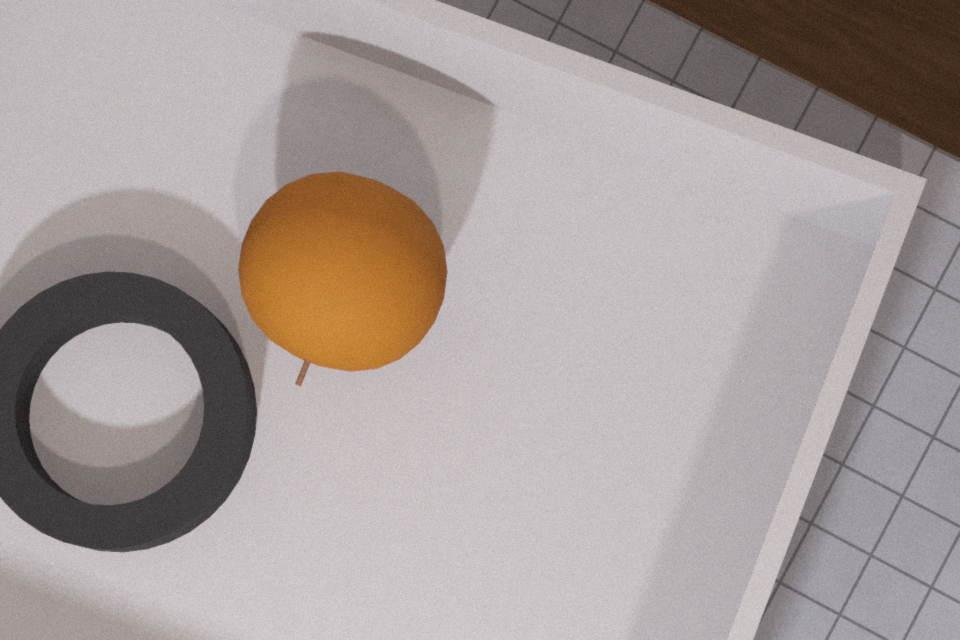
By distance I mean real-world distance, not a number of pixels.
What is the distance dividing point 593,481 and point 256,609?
14.4 centimetres

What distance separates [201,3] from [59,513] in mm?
219

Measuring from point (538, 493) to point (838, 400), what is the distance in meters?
0.164

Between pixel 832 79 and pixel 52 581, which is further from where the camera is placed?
pixel 832 79

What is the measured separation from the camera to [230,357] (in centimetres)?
108.2

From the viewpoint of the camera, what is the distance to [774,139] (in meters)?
0.982

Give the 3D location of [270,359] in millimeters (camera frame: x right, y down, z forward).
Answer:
(-85, 16, 1105)

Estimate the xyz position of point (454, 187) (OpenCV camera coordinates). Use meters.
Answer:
(-0.010, -0.054, 1.108)

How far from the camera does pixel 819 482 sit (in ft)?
3.554

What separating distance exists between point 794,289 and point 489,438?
0.136 m

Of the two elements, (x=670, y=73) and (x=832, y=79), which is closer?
(x=670, y=73)

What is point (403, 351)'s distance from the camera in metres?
1.056

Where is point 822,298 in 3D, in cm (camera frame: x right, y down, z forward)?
(13.7, -0.9, 109.0)

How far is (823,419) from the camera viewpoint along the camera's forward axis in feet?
3.172

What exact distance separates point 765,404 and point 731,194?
8.6cm

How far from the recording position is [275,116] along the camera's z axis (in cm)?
111.8

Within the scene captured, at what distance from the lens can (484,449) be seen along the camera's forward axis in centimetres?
109.3

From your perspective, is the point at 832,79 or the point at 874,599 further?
the point at 832,79

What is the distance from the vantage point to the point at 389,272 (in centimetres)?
103.0

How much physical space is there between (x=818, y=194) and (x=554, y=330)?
0.421 feet

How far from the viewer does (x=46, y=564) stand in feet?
3.610
